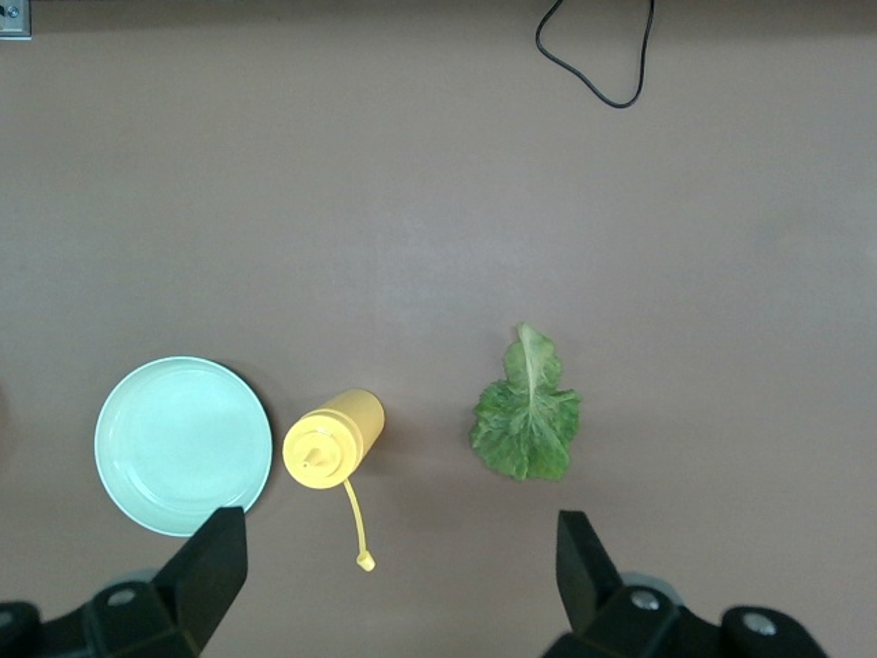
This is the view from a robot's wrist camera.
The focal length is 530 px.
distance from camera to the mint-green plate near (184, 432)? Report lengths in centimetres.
59.5 centimetres.
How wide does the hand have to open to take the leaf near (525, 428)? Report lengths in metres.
0.109 metres.
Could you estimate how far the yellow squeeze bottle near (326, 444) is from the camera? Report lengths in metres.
0.426 metres.
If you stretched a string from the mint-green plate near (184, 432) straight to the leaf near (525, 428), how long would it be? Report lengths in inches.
15.0 inches.
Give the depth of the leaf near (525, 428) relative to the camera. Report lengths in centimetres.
57.6 centimetres.
